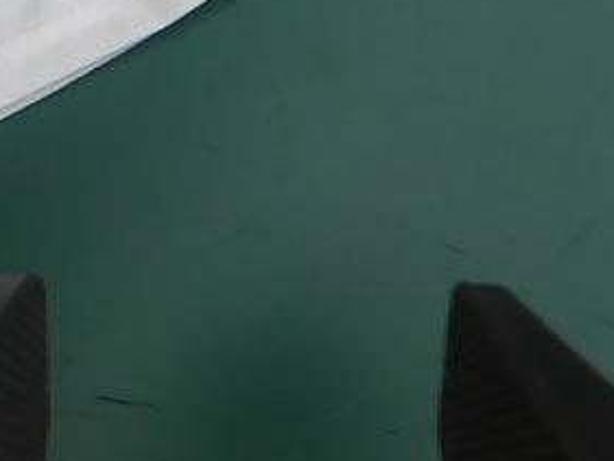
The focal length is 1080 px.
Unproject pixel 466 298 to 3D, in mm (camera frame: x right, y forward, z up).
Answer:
(17, 117, -7)

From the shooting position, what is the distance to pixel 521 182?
0.329 m

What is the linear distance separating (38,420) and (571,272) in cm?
23.3

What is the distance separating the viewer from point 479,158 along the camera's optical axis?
32.9cm

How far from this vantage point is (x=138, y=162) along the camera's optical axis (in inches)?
12.79

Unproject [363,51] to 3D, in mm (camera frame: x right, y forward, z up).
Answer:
(18, 332, 55)

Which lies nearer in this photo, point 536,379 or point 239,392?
point 536,379

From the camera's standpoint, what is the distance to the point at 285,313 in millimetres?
321

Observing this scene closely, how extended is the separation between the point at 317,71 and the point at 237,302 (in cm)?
7.4

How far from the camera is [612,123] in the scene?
0.332 metres

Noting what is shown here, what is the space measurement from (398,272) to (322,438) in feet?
0.169

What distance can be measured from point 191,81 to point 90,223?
0.173 ft

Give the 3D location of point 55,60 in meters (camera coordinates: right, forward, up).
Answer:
(-0.078, 0.327, 0.052)

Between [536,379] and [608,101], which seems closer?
[536,379]

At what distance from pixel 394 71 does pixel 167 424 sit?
12.4cm

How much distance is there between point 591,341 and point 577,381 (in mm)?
232

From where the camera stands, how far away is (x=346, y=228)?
0.325 meters

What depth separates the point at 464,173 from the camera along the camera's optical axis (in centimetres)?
32.8

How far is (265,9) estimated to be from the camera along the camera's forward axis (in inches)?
13.08

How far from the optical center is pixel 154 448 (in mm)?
315
